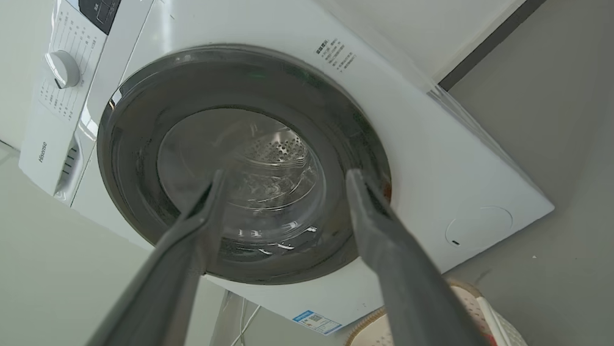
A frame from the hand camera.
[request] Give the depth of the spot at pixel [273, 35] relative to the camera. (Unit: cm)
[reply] 38.3 centimeters
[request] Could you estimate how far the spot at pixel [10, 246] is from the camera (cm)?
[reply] 97.5 centimeters
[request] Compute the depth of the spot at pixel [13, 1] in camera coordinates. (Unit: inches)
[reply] 33.2 inches
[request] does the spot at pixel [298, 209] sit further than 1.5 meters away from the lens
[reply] no
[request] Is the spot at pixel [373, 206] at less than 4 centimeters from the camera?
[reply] no
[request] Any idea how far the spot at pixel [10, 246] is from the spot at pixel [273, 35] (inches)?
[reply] 49.5 inches
